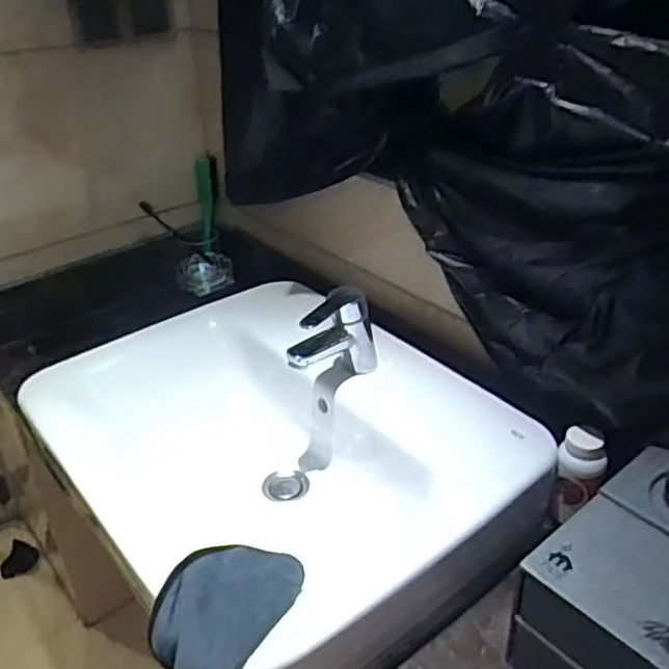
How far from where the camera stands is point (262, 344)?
98.5 centimetres

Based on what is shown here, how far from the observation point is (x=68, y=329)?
3.927 feet

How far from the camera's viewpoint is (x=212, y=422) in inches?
38.44

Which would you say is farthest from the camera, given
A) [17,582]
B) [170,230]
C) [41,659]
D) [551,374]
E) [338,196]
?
[17,582]

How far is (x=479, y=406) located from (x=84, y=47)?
0.798m

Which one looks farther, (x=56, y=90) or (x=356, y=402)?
(x=56, y=90)

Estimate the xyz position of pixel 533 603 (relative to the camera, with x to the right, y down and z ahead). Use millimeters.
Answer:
(168, 227, 579)

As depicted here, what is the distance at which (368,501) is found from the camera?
876mm

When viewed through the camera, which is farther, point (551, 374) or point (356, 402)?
point (356, 402)

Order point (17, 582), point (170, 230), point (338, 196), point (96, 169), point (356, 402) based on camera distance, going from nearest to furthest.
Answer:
point (356, 402)
point (338, 196)
point (96, 169)
point (170, 230)
point (17, 582)

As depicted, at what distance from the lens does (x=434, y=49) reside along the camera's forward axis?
2.134ft

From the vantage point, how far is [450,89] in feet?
2.193

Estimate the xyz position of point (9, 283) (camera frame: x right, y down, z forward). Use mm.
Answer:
(-532, -84, 1123)

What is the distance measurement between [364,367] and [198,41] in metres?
0.662

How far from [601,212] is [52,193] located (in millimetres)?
874

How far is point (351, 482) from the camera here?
884 mm

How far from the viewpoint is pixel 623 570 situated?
0.566 meters

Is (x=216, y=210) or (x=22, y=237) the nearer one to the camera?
(x=22, y=237)

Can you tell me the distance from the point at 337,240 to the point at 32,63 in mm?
524

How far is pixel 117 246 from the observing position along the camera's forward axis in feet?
3.992

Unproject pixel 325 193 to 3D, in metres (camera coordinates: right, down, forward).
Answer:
(-0.014, -0.217, 1.054)

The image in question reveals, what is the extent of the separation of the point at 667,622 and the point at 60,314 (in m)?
1.017

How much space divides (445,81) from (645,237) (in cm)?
24.1
